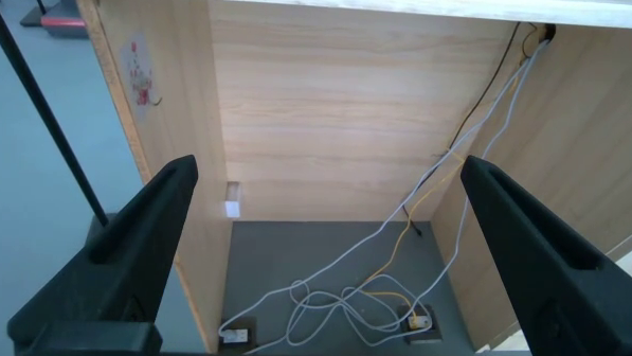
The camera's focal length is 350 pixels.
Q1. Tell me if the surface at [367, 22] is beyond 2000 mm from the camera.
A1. No.

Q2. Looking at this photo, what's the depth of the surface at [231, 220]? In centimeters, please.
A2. Approximately 116.8 cm.

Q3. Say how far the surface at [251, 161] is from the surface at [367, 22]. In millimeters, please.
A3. Approximately 487 mm.

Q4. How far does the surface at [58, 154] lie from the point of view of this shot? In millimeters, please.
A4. Approximately 1295 mm.

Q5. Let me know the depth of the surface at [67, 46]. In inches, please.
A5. Approximately 75.5 in.

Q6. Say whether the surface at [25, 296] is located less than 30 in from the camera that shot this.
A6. No.

